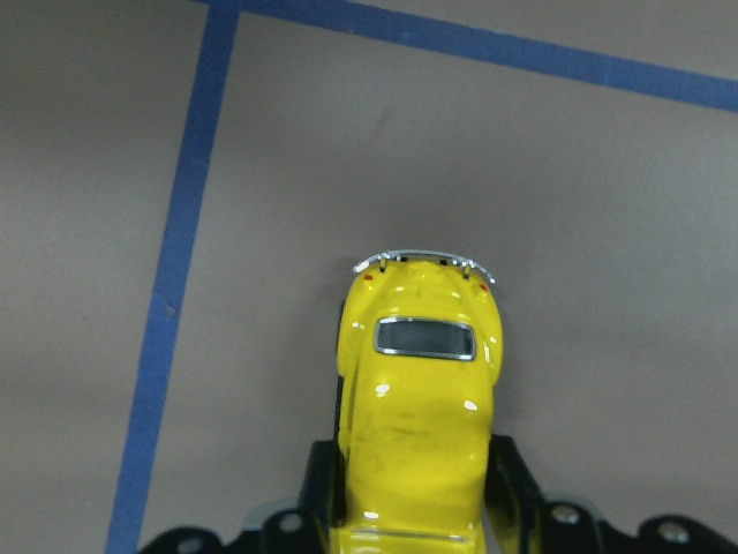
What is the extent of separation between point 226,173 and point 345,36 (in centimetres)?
5.8

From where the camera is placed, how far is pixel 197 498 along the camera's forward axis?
0.173 metres

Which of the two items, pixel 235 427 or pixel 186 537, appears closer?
pixel 186 537

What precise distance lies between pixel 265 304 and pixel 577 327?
100 millimetres

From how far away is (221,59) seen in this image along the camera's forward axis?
17.0 centimetres

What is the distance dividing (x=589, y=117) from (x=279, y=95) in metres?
0.099

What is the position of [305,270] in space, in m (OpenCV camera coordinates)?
(-0.021, -0.002, 0.172)

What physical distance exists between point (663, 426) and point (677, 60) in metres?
0.117

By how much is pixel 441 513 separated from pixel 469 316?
5.1 cm

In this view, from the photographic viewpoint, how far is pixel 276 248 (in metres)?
0.172

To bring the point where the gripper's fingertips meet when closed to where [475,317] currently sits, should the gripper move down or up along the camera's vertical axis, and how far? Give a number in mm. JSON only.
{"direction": "up", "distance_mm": 46}

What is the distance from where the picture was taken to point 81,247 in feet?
0.562

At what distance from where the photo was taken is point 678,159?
17.1 centimetres

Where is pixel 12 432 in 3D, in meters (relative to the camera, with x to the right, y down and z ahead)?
(-0.116, 0.050, 0.173)

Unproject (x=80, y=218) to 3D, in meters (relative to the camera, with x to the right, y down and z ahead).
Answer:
(-0.093, -0.019, 0.171)

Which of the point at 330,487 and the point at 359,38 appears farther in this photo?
the point at 359,38

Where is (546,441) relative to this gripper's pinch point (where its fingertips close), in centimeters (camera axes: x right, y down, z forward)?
(4.5, -0.5, 1.3)

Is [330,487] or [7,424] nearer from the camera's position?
[330,487]

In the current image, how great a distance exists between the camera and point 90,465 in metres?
0.173

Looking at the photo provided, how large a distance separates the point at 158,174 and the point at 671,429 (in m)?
0.184

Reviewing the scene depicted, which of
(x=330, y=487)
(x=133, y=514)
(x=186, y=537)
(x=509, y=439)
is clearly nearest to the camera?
(x=186, y=537)

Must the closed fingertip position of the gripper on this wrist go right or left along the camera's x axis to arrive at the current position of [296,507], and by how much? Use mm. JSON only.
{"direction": "left", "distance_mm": 29}

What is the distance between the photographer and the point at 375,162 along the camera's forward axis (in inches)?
6.73

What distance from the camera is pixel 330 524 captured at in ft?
0.422

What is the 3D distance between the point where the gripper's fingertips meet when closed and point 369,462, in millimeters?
28

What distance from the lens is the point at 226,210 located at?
0.562 ft

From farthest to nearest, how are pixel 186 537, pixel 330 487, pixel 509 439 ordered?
pixel 509 439 > pixel 330 487 > pixel 186 537
